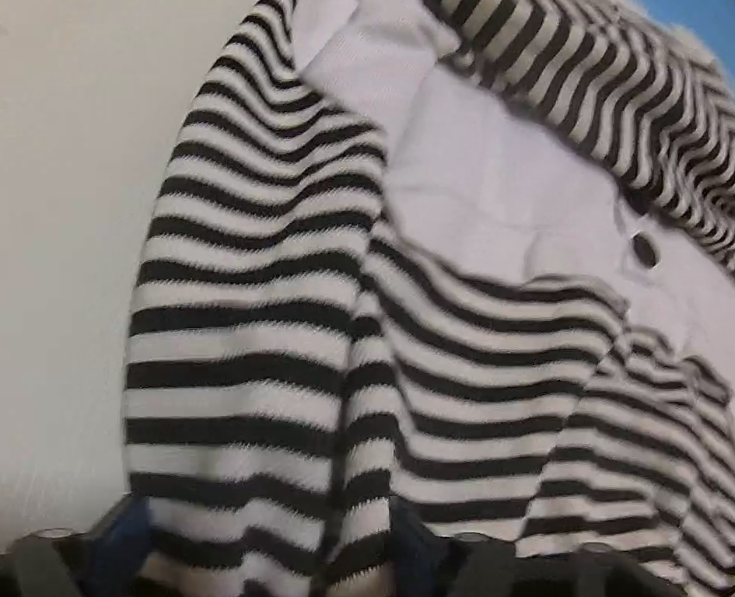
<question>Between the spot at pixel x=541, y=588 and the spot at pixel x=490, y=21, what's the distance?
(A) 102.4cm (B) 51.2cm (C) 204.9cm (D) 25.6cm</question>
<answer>D</answer>
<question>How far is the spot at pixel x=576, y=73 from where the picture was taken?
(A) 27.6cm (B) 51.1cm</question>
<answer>A</answer>
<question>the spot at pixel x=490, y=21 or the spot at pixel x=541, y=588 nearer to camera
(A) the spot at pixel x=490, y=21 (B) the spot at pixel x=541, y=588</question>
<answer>B</answer>
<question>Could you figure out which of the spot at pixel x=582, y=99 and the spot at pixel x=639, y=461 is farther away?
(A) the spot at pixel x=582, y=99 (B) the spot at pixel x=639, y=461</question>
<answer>A</answer>
